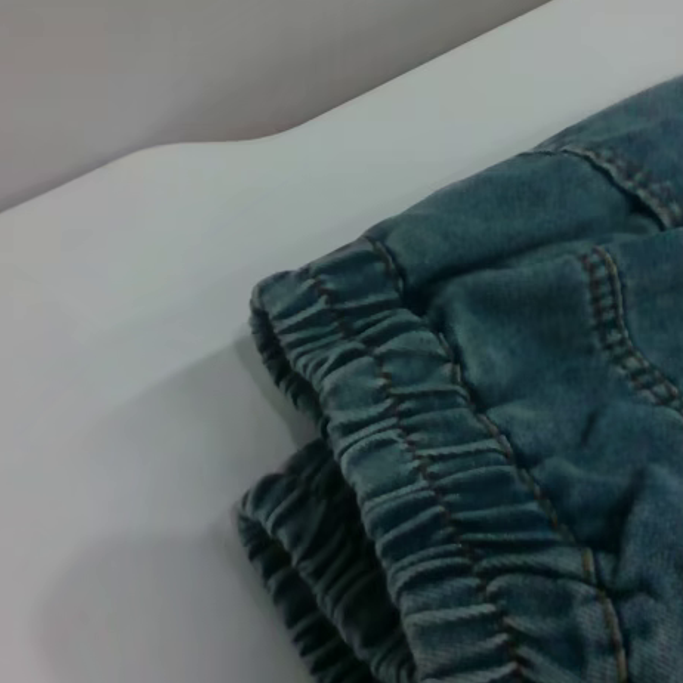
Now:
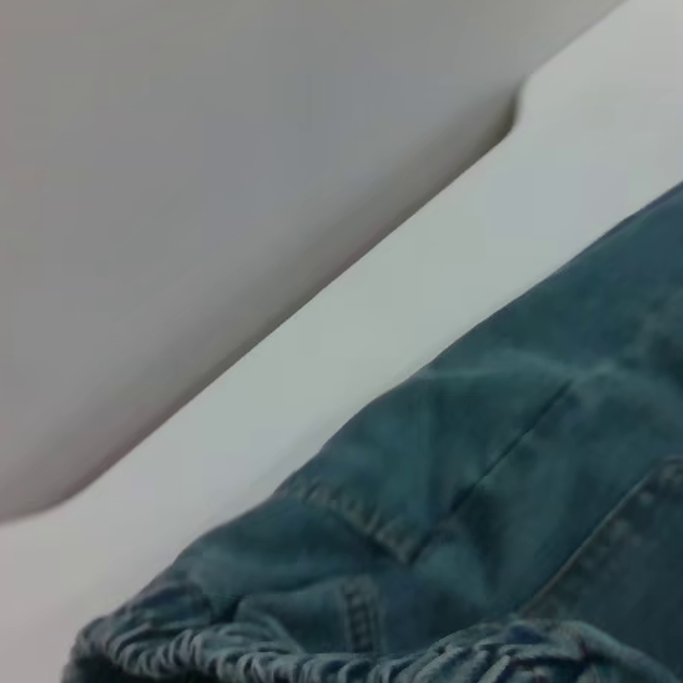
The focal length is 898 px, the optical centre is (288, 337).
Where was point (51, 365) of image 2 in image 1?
out of view
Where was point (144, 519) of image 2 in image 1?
[363, 171]
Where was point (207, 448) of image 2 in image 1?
[442, 117]
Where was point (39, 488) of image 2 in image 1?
[244, 128]
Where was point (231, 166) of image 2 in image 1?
out of view
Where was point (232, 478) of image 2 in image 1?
[468, 150]
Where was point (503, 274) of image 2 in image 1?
out of view
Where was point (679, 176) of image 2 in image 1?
out of view
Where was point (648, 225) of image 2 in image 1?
out of view
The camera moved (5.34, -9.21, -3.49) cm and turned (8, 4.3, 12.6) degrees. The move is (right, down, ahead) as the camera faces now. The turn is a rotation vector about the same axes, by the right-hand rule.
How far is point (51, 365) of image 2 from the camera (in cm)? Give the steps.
In image 1: out of view, so can't triangulate
Estimated depth ~ 37.2 cm
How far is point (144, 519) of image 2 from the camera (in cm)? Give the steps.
In image 1: (363, 171)
Lens distortion: small
Corrected for the turn = (363, 171) rotated by (-8, -4.3, -12.6) degrees = (272, 293)
Parallax in y = 293 - 519 = -226 px
Pixels from centre = 293 - 337 = -44 px
Depth = (focal length * move down - pixels from centre * move ahead) / parallax = (898 * (-9.21) - (-44) * (-3.49)) / (-226) = (-8270.58 - 153.56) / (-226) = -8424.14 / (-226) = 37.3 cm
